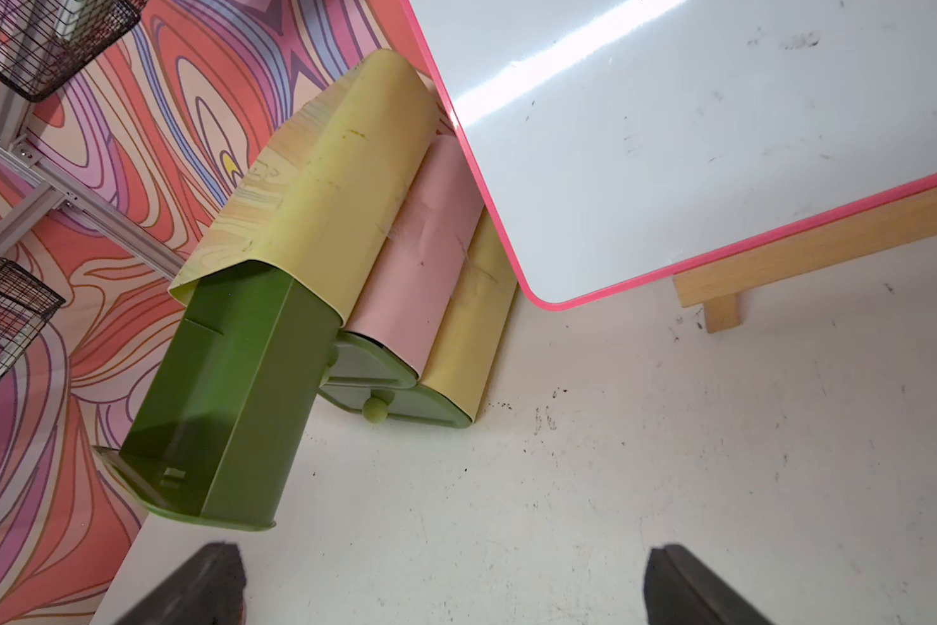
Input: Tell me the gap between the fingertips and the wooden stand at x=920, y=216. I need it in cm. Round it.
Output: 28 centimetres.
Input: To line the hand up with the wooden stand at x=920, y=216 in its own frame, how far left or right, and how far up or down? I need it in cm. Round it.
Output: Right: 24 centimetres, up: 4 centimetres.
